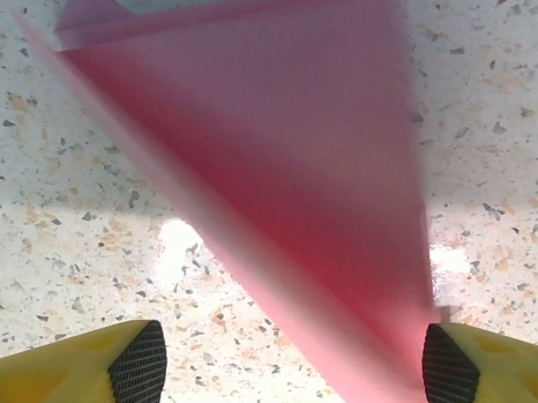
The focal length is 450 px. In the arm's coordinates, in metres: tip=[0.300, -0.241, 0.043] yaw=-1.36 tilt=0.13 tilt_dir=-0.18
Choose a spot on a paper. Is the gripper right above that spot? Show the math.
Paper: pixel (260, 110)
Going straight down, the gripper lands at: (288, 262)
Error right in the picture ~ -0.007 m
Error up in the picture ~ 0.042 m
Picture right, in the arm's axes = (cos(yaw), sin(yaw)) = (cos(-1.36), sin(-1.36)) = (0.209, -0.978)
Picture up, in the arm's axes = (-sin(yaw), cos(yaw)) = (0.978, 0.209)
Move = error right * picture right + error up * picture up = -0.007 * (0.209, -0.978) + 0.042 * (0.978, 0.209) = (0.040, 0.016) m
Goal = tip + move = (0.300, -0.241) + (0.040, 0.016) = (0.340, -0.225) m
Distance to move = sqrt(0.040**2 + 0.016**2) = 0.043 m
Lined up (within 0.02 m)? 0.043 >= 0.02, so no
